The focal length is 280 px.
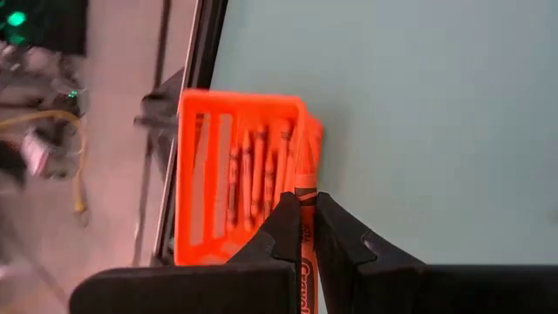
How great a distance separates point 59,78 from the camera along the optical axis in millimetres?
2271

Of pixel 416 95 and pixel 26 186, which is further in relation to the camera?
pixel 26 186

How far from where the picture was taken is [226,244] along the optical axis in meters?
0.26

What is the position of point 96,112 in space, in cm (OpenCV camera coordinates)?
(-136.0, -34.9, 205.8)

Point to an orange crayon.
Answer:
(304,228)

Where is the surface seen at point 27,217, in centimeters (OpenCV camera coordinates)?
(-267.0, 61.0, 293.8)

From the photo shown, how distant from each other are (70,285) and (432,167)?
325.3 cm

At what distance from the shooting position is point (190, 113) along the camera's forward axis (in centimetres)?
22.8

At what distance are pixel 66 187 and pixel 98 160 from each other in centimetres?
63.3

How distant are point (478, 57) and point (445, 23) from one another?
0.03 meters

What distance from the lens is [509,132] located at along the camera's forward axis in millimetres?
150

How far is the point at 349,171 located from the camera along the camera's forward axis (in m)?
0.20

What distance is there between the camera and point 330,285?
77mm

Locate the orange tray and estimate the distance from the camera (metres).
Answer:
[240,175], 0.265 metres

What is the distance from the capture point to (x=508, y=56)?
0.15 m

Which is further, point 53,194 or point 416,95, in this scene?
point 53,194

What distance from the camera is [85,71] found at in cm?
209.7

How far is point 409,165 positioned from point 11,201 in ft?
13.92

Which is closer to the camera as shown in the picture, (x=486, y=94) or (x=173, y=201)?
(x=486, y=94)
